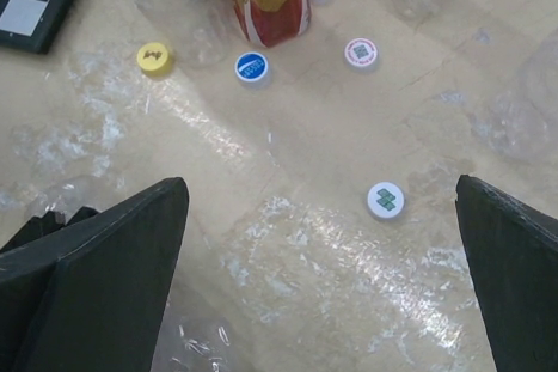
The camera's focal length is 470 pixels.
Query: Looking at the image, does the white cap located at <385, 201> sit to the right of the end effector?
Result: yes
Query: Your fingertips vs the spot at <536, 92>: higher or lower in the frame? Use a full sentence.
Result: In the frame, the fingertips appear lower than the spot at <536, 92>.
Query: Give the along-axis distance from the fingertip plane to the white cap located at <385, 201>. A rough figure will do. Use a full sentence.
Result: The approach depth from the fingertips to the white cap located at <385, 201> is about 11 centimetres.
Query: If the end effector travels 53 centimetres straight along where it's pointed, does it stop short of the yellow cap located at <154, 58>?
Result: no
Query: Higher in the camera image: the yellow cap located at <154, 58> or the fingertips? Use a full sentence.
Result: In the camera image, the yellow cap located at <154, 58> appears higher than the fingertips.
